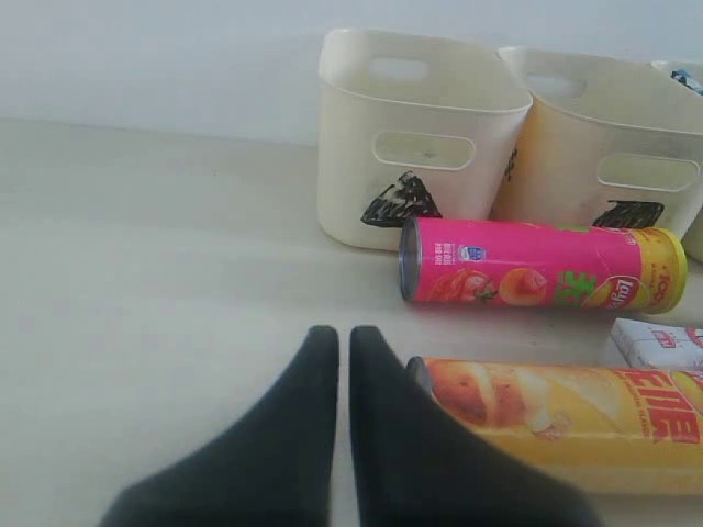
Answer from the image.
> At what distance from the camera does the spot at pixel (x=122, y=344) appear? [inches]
14.2 inches
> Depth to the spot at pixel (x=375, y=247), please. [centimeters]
48.5 centimeters
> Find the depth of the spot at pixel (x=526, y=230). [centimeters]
41.3 centimeters
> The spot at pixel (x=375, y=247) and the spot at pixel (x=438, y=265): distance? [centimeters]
10.3 centimeters
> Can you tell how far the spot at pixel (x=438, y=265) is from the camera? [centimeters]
39.2 centimeters
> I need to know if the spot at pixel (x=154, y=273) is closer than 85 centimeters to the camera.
yes
